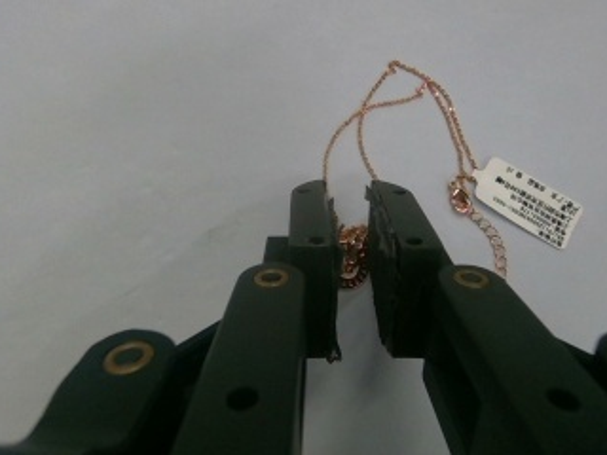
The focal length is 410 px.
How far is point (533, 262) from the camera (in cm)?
11.3
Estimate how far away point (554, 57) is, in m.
0.134
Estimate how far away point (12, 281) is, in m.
0.104
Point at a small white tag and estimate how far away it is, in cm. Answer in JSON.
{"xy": [511, 192], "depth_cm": 11.8}
